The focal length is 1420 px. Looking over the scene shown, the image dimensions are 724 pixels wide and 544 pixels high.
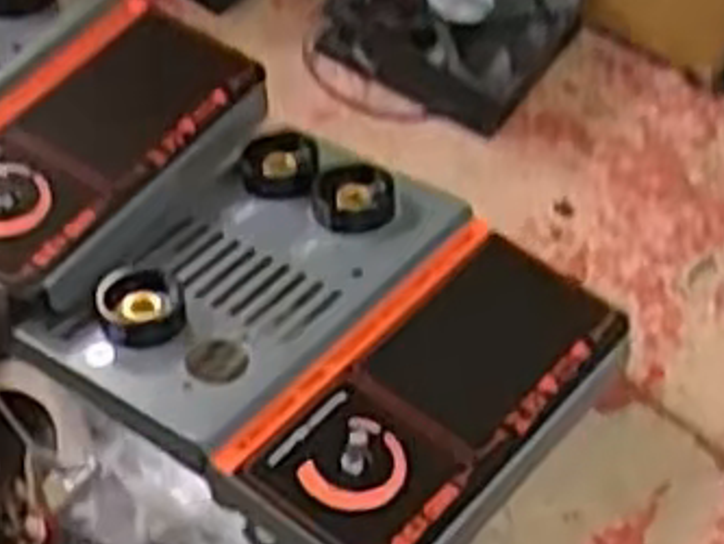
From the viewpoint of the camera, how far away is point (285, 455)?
1.530 feet

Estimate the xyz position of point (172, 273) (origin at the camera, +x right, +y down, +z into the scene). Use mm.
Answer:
(-69, 0, 513)

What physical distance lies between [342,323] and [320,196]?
0.195 ft

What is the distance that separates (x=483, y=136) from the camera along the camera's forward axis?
2.033 ft

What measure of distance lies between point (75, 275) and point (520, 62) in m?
0.236

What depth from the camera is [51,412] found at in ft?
3.020

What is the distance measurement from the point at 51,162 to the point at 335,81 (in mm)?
153

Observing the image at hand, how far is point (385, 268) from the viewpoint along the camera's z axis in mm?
526

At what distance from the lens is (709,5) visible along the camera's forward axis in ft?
2.087

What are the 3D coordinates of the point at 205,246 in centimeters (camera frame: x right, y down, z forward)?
(-5.9, -0.9, 52.9)

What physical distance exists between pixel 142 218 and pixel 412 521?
15.5 cm

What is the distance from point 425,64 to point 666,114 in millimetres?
111

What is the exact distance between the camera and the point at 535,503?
0.508 meters

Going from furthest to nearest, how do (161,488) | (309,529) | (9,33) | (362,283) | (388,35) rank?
(161,488) > (388,35) > (9,33) > (362,283) > (309,529)

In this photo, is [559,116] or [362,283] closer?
[362,283]

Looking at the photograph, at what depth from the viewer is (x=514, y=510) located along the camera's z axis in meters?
0.502

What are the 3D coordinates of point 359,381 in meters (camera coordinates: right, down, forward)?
(-0.001, 0.038, 0.487)

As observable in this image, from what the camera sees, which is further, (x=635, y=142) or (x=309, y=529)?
(x=635, y=142)

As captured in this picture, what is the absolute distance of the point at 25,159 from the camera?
525 millimetres

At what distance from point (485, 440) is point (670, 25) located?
25.2 cm

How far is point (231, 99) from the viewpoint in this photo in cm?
56.4

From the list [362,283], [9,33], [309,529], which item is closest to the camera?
[309,529]

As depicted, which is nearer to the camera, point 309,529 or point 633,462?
point 309,529
